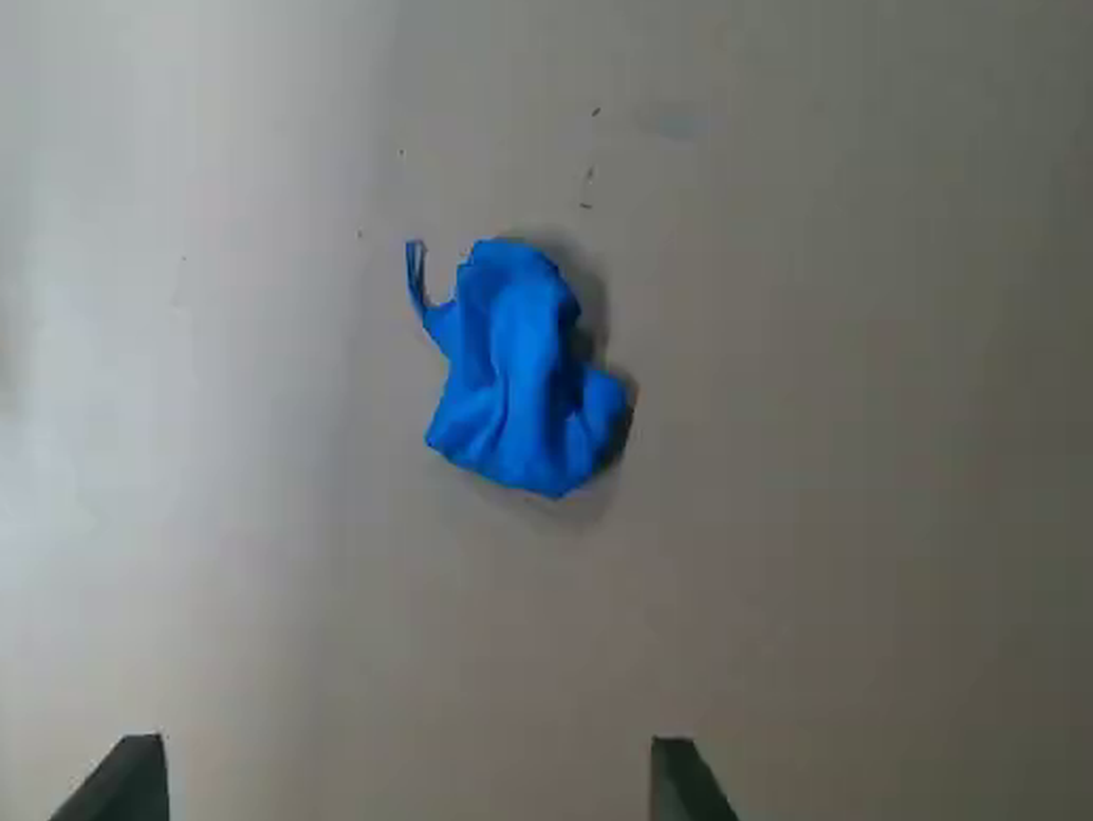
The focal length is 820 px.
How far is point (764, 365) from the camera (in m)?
0.53
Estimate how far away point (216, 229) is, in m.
0.52
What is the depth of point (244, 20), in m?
0.50
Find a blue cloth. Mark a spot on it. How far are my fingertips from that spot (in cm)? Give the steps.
Where the fingertips would meet: pixel (414, 745), depth ~ 15.6 cm
Blue cloth: pixel (529, 417), depth ~ 49.9 cm
Ahead = object depth - fingertip depth = 49.9 - 15.6 = 34.3 cm
Right of the fingertips ~ 5.1 cm
Down from the fingertips ~ -7.9 cm
Straight-line distance = sqrt(ahead**2 + right**2 + down**2) = sqrt(34.3**2 + 5.1**2 + (-7.9)**2) = 35.6 cm
